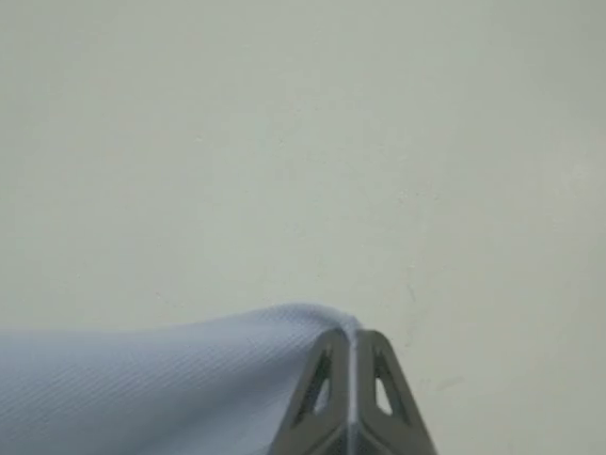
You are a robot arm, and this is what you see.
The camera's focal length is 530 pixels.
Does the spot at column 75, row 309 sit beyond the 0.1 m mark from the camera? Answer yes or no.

yes

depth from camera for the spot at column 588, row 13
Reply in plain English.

Seen from the camera, the spot at column 588, row 13 lies at a depth of 0.249 m.

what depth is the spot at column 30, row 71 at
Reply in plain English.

In this image, the depth of the spot at column 30, row 71 is roughly 0.253 m.

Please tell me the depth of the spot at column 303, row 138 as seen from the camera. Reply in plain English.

The distance between the lens and the spot at column 303, row 138 is 0.255 m.

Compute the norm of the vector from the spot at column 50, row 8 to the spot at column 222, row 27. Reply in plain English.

The Euclidean distance from the spot at column 50, row 8 to the spot at column 222, row 27 measures 0.075 m.

